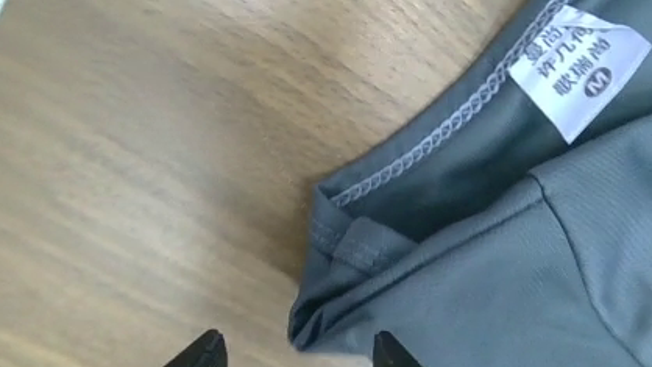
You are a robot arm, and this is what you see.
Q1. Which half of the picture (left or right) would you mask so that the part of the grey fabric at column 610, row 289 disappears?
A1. right

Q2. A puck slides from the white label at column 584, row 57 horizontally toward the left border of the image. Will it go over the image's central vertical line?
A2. yes

